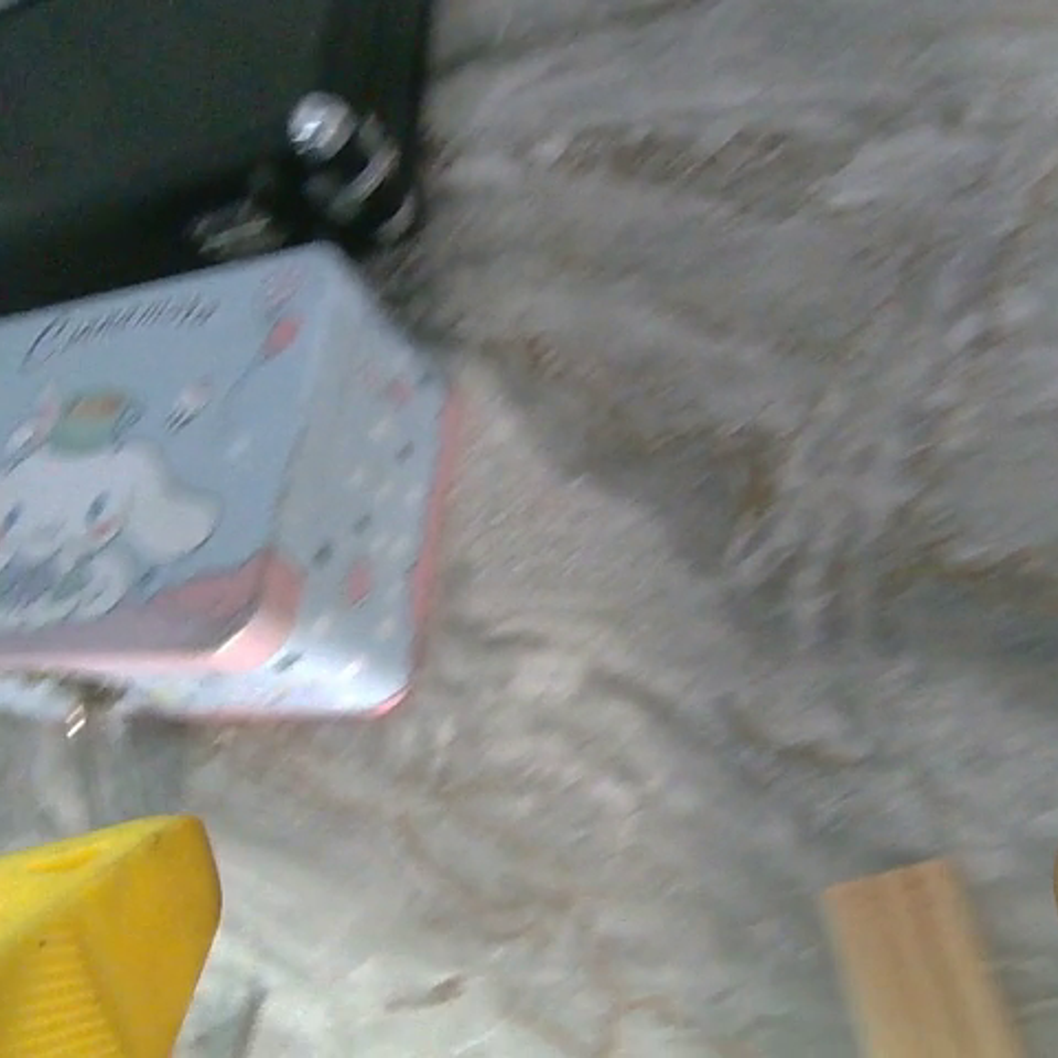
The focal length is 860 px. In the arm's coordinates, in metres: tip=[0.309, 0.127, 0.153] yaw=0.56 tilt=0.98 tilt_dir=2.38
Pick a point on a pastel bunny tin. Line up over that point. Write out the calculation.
Pastel bunny tin: pixel (181, 474)
Where the gripper would land: (825, 925)
Offset right in the image ≈ -0.152 m
Offset up in the image ≈ 0.115 m
Image right, in the arm's axes = (cos(yaw), sin(yaw)) = (cos(0.56), sin(0.56)) = (0.847, 0.531)
Image up, in the arm's axes = (-sin(yaw), cos(yaw)) = (-0.531, 0.847)
Move = offset right * image right + offset up * image up = -0.152 * (0.847, 0.531) + 0.115 * (-0.531, 0.847) = (-0.190, 0.017) m
Target = tip + move = (0.309, 0.127) + (-0.190, 0.017) = (0.119, 0.144) m
Length of the move = sqrt((-0.190)^2 + 0.017^2) = 0.191 m
Lined up before moving (within 0.02 m)? 0.191 >= 0.02, so no
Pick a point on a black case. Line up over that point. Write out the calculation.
Black case: pixel (109, 148)
Where the gripper would land: (825, 925)
Offset right in the image ≈ -0.249 m
Offset up in the image ≈ 0.299 m
Image right, in the arm's axes = (cos(yaw), sin(yaw)) = (cos(0.56), sin(0.56)) = (0.847, 0.531)
Image up, in the arm's axes = (-sin(yaw), cos(yaw)) = (-0.531, 0.847)
Move = offset right * image right + offset up * image up = -0.249 * (0.847, 0.531) + 0.299 * (-0.531, 0.847) = (-0.370, 0.121) m
Target = tip + move = (0.309, 0.127) + (-0.370, 0.121) = (-0.061, 0.248) m
Length of the move = sqrt((-0.370)^2 + 0.121^2) = 0.389 m
Lined up before moving (within 0.02 m)? 0.389 >= 0.02, so no
